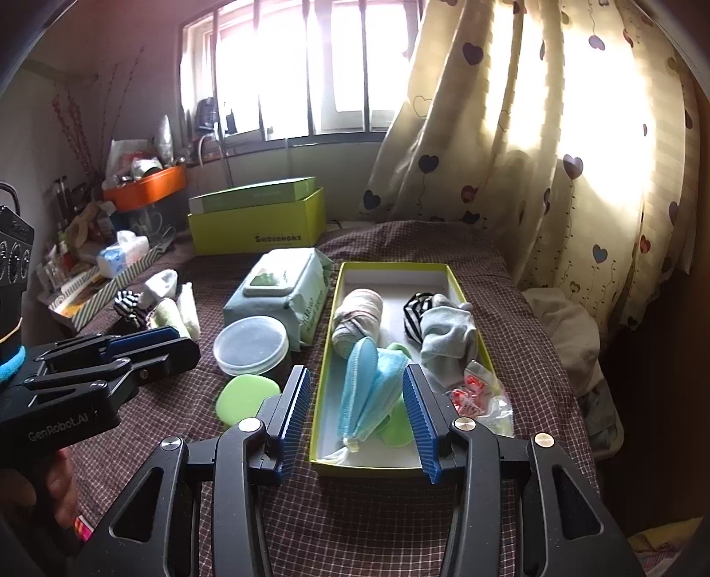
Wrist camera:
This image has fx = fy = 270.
**Is the spot at pixel [354, 523] more than 0.1 m from where the picture was taken? (Y/N)**
Y

**Depth estimate for the yellow tray at [330, 355], please.**
Roughly 0.261 m

**How far away from the viewer does the spot at pixel [512, 185] sit?**
Roughly 0.536 m

**Is the spot at pixel [439, 398] further back in the scene than the spot at pixel [498, 428]? (Y/N)**
N

**Please tell me the depth of the spot at pixel [412, 465] as seen from the camera.**
Roughly 0.188 m

**Compute the depth of the spot at pixel [228, 90] in camera coordinates.**
Roughly 0.553 m

